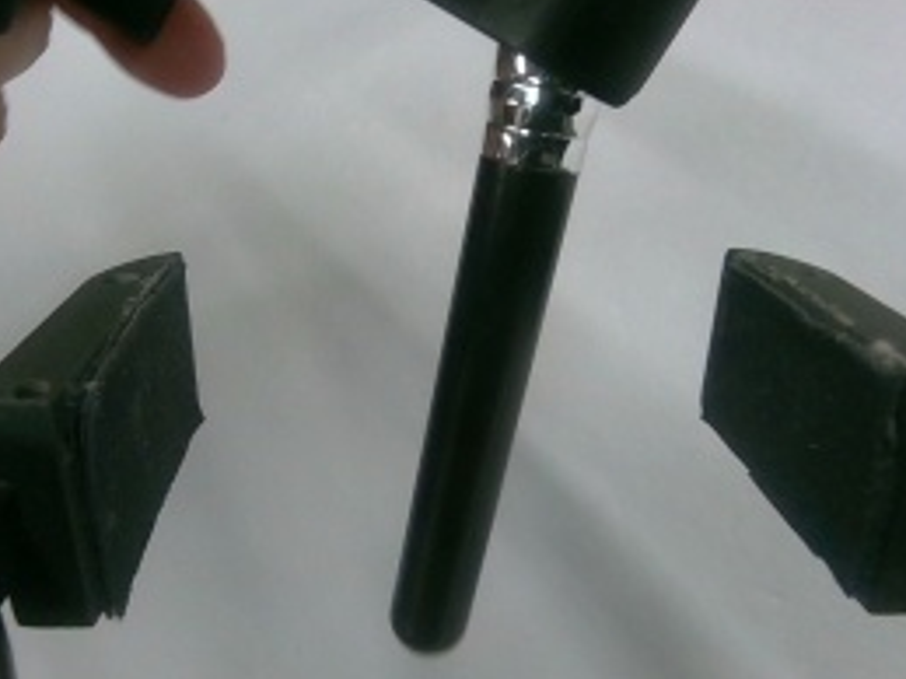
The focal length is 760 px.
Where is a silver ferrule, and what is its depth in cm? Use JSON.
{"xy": [540, 120], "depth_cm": 8.1}
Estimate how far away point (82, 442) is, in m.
0.07
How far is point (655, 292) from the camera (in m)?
0.19
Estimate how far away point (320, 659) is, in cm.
17.1
